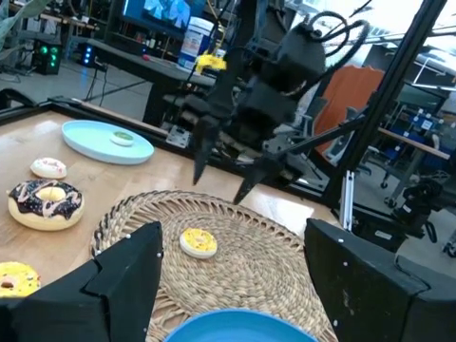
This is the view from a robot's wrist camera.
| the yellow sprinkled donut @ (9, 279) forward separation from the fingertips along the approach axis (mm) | 114 |
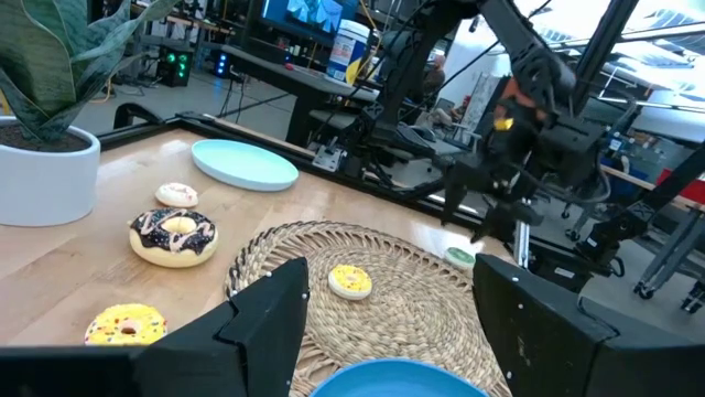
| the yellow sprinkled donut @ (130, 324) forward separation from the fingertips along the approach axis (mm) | 114 |
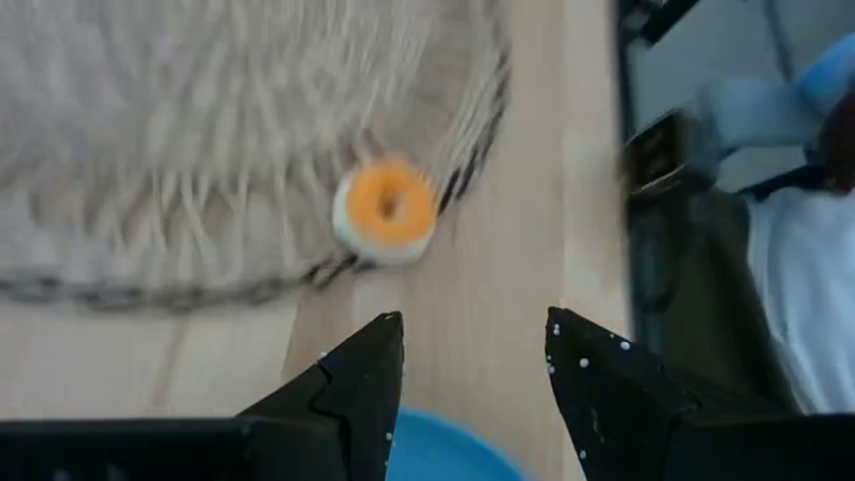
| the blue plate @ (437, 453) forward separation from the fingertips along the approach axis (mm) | 42 |
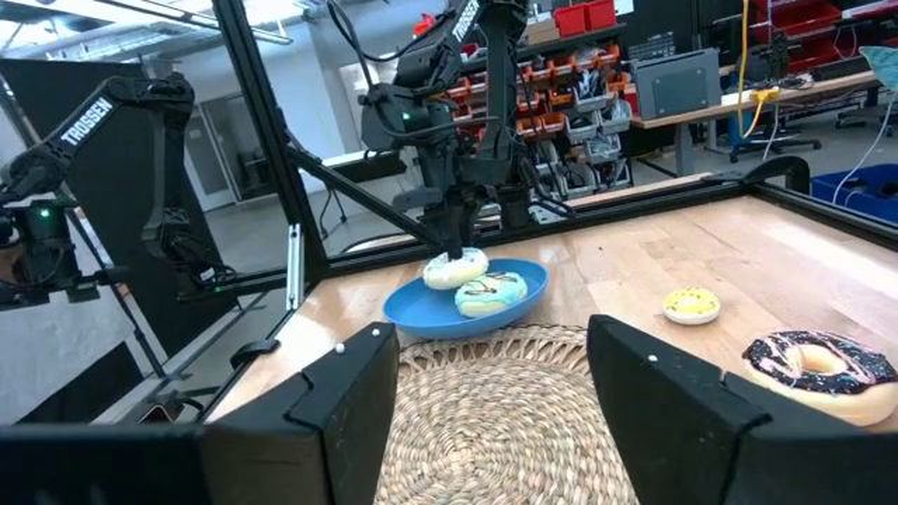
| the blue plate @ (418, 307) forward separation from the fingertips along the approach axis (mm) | 396 |
